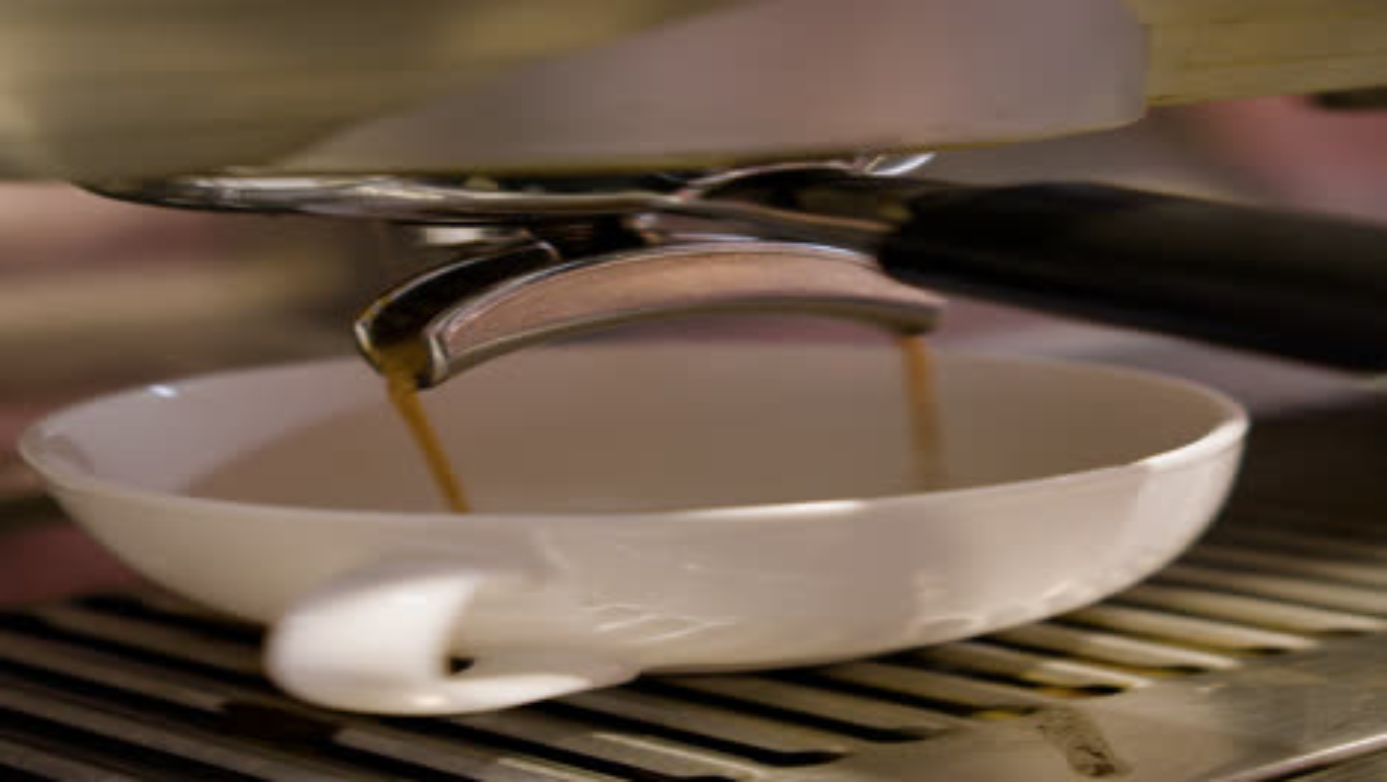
breadth of the cup handle located at <413, 644>: 1.1 centimeters
deeper object, the white ceramic cup located at <635, 513> vs the cup handle located at <413, 644>: the white ceramic cup
the portafilter spout located at <617, 294> longest visible dimension: 5.1 centimeters
